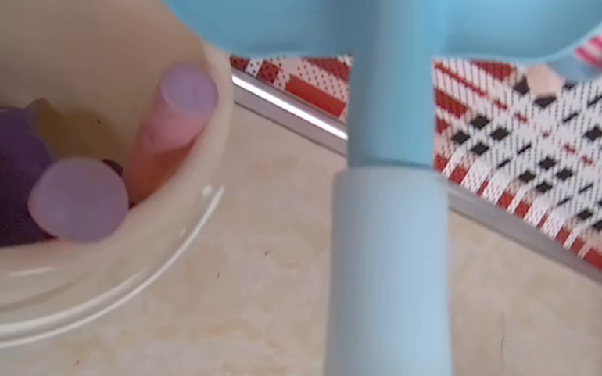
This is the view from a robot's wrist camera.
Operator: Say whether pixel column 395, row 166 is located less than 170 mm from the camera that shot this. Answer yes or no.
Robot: Yes
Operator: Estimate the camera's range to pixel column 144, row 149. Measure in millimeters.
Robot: It's roughly 277 mm from the lens.
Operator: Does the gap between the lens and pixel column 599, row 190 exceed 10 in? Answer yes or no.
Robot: Yes
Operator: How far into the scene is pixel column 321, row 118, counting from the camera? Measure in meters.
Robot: It's about 0.592 m away.
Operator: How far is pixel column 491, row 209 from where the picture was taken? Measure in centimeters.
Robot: Its depth is about 65.3 cm.
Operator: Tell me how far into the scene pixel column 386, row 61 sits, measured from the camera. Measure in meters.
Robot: 0.091 m, roughly.
